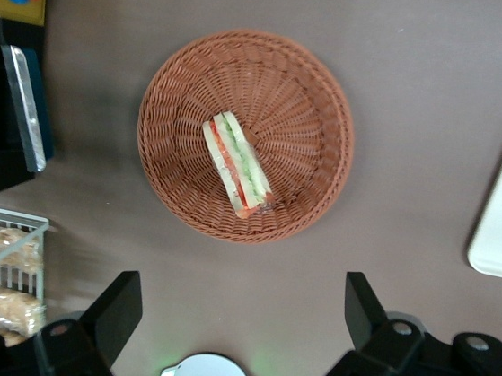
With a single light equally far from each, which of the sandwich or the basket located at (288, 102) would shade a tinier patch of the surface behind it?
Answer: the sandwich
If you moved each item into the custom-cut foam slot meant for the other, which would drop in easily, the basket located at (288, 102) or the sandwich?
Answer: the sandwich
